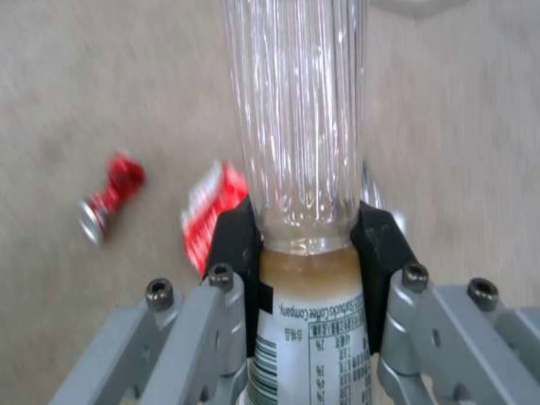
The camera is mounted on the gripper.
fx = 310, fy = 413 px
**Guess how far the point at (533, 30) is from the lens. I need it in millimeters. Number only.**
745

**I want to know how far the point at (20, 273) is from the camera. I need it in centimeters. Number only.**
52

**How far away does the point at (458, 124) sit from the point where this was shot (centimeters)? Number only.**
62

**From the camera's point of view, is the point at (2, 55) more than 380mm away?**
yes

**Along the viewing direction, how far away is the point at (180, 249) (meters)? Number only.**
0.52

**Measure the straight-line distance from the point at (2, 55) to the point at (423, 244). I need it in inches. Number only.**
42

